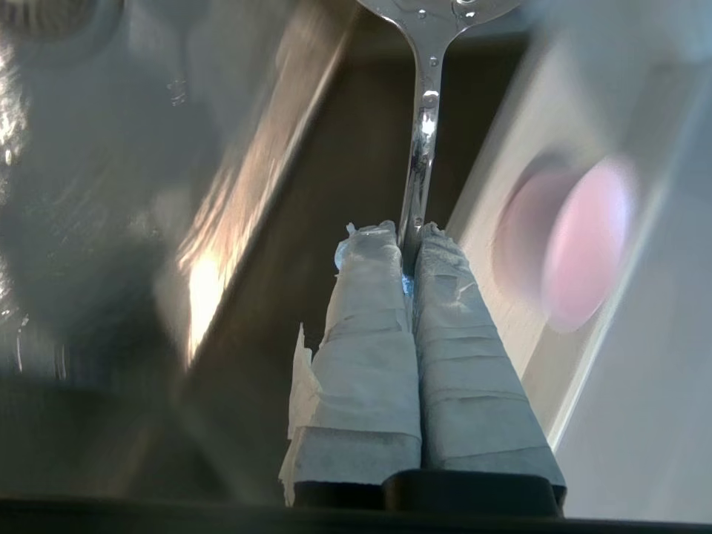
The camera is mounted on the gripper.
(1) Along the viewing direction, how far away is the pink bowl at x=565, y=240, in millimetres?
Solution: About 305 millimetres.
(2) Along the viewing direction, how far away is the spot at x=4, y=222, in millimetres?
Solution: About 342 millimetres.
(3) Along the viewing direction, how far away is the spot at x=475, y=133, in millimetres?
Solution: About 331 millimetres.
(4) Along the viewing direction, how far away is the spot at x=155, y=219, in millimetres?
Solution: About 410 millimetres.
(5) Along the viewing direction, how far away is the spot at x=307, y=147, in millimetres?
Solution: About 457 millimetres.
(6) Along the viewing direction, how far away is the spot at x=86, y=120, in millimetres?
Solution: About 356 millimetres.
